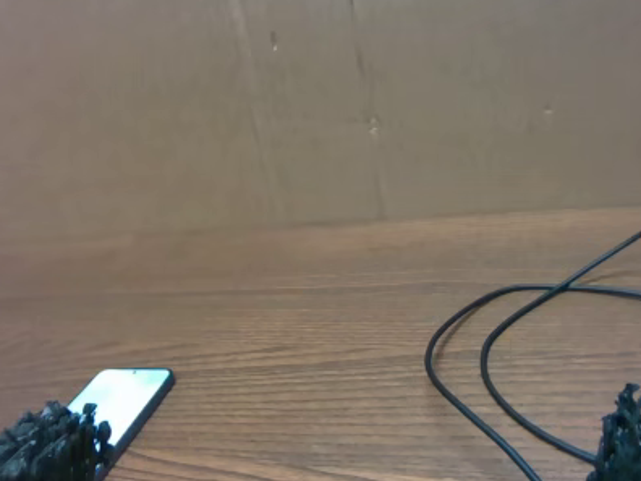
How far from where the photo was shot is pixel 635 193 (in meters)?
0.552

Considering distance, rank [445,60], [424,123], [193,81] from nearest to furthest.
[445,60] → [424,123] → [193,81]

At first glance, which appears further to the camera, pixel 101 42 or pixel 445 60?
pixel 101 42

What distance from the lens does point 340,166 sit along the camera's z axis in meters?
0.647

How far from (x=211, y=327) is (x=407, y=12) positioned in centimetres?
38.1

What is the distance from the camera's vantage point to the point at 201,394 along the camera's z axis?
0.417m

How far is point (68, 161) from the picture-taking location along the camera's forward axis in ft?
2.542

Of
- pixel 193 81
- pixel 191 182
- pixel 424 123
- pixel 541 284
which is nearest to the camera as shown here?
pixel 541 284

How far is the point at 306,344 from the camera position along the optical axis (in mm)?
449

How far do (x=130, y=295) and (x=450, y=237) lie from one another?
367mm

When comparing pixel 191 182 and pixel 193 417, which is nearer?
pixel 193 417

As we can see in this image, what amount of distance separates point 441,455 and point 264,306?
25.3 centimetres

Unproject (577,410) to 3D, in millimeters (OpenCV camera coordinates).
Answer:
(162, 107, 321)

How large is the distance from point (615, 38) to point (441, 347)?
1.166 ft

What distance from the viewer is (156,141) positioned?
71.5 cm

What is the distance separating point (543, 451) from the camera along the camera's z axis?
301mm

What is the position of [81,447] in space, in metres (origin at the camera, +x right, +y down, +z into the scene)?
(-0.041, 0.036, 0.093)

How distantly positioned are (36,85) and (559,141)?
2.229ft

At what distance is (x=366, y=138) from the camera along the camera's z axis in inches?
24.48

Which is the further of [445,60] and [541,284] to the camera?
[445,60]

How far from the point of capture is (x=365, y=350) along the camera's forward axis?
0.425 m

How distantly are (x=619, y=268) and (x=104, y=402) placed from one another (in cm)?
45.1

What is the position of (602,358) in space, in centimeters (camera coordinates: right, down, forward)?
(19.9, 8.3, 35.7)
